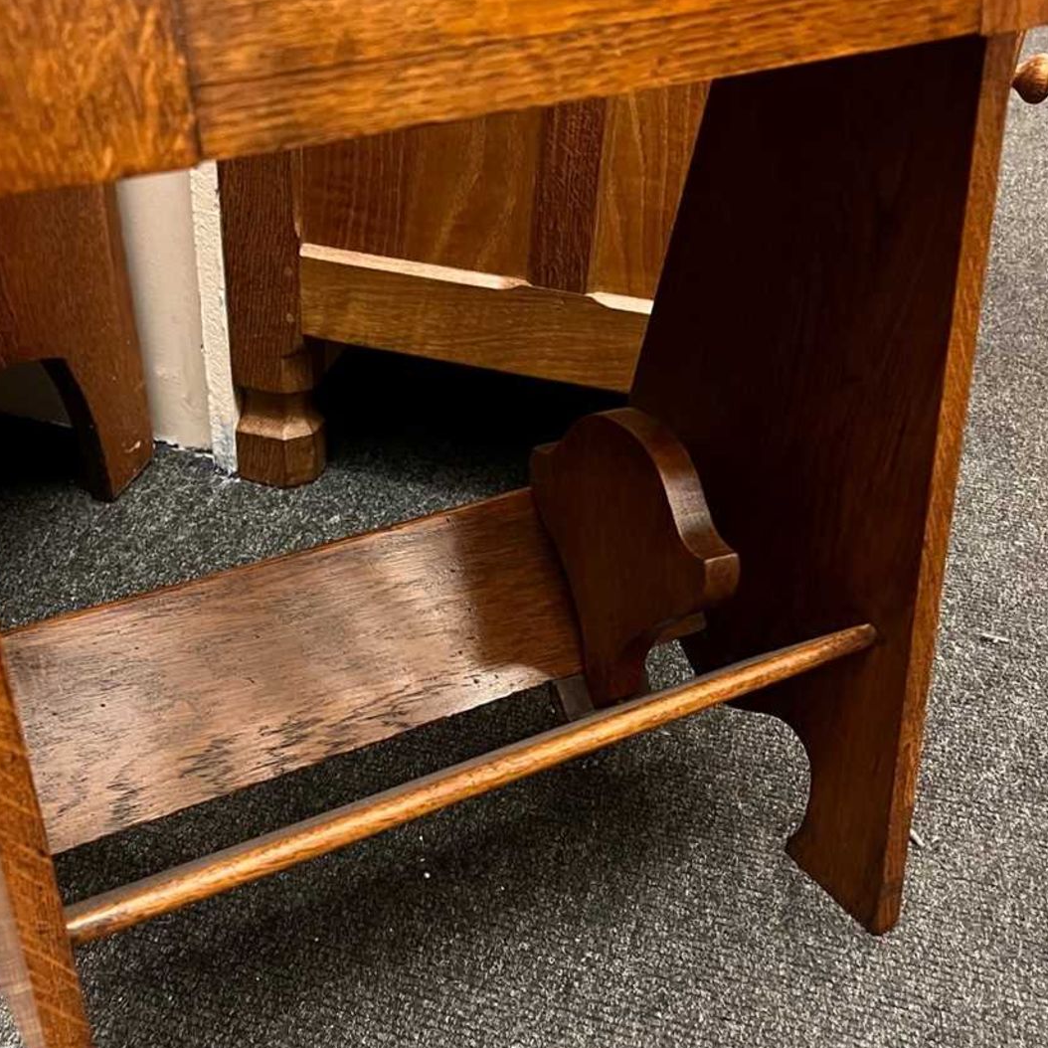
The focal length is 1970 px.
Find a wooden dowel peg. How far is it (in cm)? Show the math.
Location: (444, 790)
Edges: (73, 928), (868, 630)
Size in the image = √((868 - 73)² + (928 - 630)²) = 849 px
Physical size ≈ 50.1 cm
Distance from the camera = focal length × physical size / size in the image = 1970 × 50.1 / 849 = 116.3 cm
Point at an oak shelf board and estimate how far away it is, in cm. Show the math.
Location: (282, 663)
Edges: (30, 743), (557, 577)
Size in the image = √((557 - 30)² + (743 - 577)²) = 553 px
Physical size ≈ 38.6 cm
Distance from the camera = focal length × physical size / size in the image = 1970 × 38.6 / 553 = 137.5 cm
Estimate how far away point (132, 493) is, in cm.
192.0
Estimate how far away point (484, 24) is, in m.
0.92
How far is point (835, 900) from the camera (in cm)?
142.3
